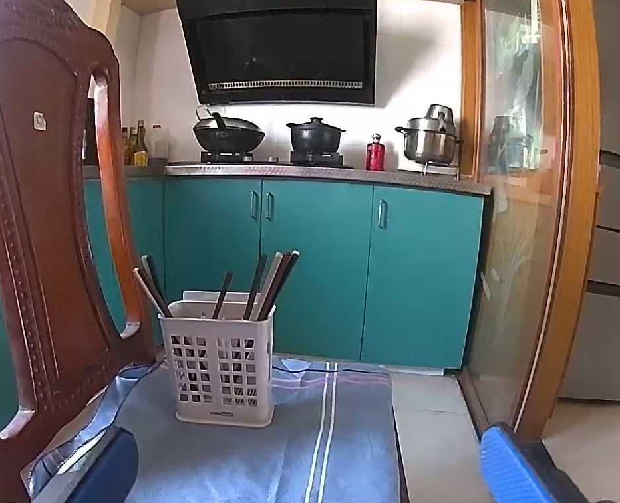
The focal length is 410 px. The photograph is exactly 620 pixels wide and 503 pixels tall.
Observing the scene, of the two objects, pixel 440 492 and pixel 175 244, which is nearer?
pixel 440 492

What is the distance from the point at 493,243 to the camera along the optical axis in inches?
55.51

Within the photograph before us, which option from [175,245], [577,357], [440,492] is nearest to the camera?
[440,492]

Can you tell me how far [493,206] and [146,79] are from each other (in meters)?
1.94

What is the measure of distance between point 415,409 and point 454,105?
148.5 centimetres

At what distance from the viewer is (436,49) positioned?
1897mm

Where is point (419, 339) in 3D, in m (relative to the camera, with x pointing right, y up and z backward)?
(0.442, -0.349, -1.584)

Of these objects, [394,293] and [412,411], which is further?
[394,293]

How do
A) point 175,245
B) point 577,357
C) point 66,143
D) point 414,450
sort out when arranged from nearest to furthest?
point 66,143, point 414,450, point 577,357, point 175,245

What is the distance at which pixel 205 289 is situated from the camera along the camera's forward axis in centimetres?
167.0

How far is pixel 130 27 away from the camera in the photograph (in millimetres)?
1949

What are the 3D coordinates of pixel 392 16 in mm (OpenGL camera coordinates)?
(428, 1269, -1899)

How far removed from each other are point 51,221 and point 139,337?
0.25 metres

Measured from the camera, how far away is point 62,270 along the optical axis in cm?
44.4

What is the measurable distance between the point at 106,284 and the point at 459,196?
1.30 meters

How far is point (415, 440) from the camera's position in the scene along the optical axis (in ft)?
3.84

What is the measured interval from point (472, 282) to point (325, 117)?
107.7 centimetres

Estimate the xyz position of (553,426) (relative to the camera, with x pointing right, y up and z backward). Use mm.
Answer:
(899, -610, -1206)

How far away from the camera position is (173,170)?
1597 mm

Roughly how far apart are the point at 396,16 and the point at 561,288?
5.382 feet

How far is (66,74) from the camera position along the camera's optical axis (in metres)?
0.46

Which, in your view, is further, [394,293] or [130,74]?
[130,74]

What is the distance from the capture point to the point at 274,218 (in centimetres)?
158.6
